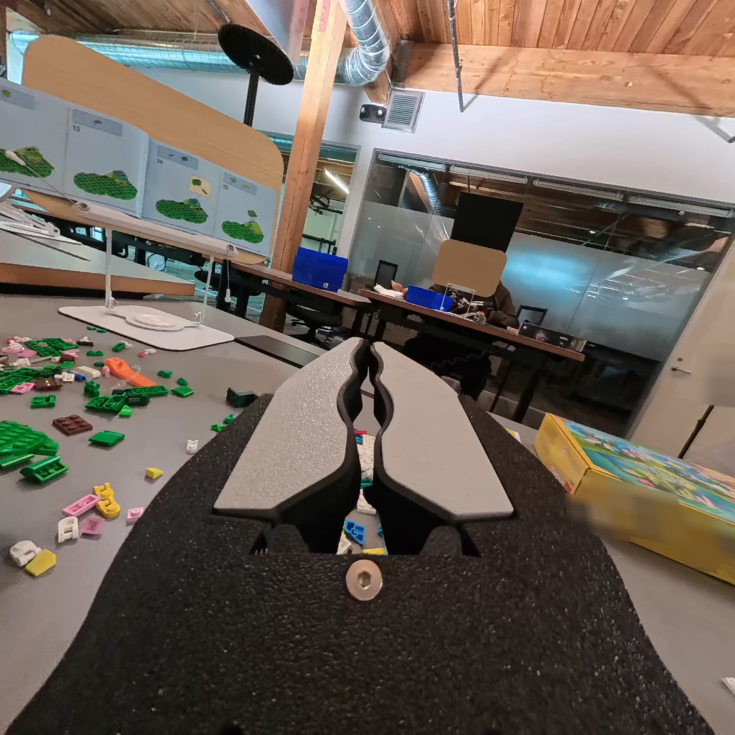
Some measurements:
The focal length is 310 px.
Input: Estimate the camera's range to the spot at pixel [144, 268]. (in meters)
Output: 0.84 m
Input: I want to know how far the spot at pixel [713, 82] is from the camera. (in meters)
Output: 2.63 m
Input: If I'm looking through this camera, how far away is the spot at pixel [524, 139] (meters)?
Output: 3.23 m
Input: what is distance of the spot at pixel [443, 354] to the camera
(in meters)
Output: 1.74 m
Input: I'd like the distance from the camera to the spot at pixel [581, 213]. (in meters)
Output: 3.24 m
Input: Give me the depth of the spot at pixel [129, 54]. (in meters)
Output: 3.71 m
